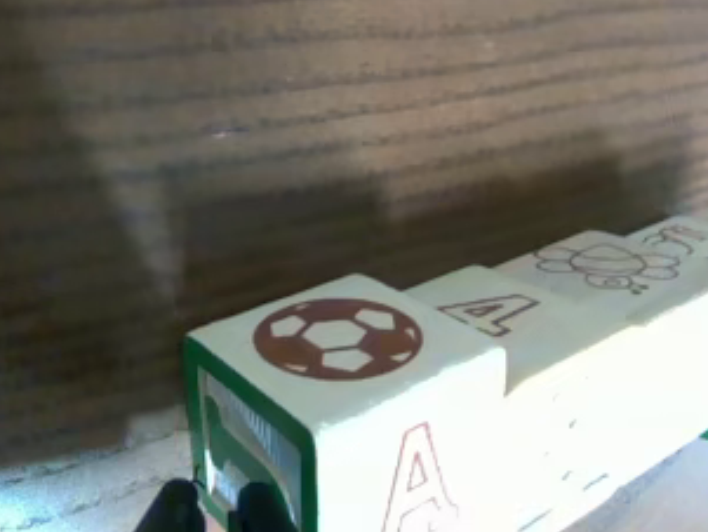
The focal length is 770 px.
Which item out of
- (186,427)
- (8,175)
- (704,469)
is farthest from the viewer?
(704,469)

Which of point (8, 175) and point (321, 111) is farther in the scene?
point (321, 111)

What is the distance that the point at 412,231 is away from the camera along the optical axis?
0.13 metres

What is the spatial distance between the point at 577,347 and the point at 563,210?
4.8cm

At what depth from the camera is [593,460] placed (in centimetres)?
12.3

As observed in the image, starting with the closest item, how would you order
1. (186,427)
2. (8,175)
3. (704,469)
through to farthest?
(8,175) < (186,427) < (704,469)

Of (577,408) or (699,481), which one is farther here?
(699,481)

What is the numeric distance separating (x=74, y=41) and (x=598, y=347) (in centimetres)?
8.1

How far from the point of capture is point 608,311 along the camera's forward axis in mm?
124

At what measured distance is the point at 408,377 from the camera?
92 mm

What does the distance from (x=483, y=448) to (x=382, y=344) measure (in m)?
0.02

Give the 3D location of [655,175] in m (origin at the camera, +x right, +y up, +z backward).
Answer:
(0.062, 0.019, -0.173)

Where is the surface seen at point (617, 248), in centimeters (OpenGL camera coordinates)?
(4.7, 0.3, -15.1)

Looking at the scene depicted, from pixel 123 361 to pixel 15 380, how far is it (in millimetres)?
15

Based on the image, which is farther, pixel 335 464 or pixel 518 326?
pixel 518 326

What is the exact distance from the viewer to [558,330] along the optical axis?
0.386ft

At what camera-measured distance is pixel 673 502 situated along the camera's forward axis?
23.1cm

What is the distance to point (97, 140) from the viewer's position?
0.288ft

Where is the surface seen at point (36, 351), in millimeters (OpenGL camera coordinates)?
(-39, -11, -90)

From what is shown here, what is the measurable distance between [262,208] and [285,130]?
0.44 inches

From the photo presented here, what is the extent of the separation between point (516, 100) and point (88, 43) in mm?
78

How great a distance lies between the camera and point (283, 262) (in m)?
0.11

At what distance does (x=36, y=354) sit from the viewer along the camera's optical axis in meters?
0.09
